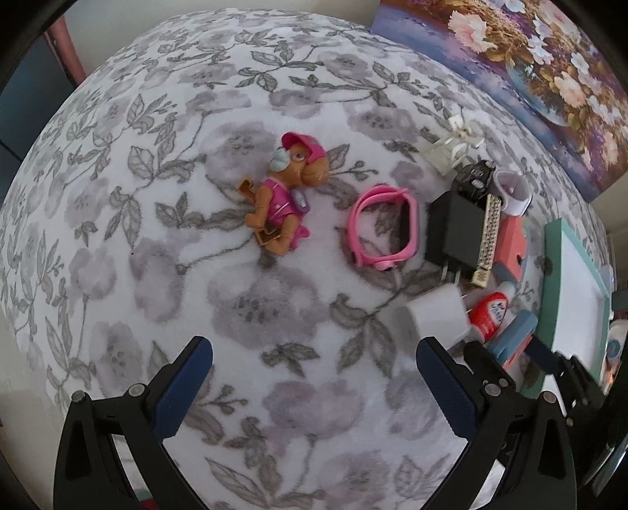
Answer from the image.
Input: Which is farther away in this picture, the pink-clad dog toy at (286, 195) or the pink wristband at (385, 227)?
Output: The pink wristband
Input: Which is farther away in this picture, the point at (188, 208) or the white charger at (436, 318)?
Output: The point at (188, 208)
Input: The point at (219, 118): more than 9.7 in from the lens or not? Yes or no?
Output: No
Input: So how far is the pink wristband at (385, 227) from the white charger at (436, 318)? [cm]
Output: 7.6 cm
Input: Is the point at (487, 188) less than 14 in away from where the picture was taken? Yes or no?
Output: Yes
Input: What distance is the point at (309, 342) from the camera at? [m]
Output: 0.150 m
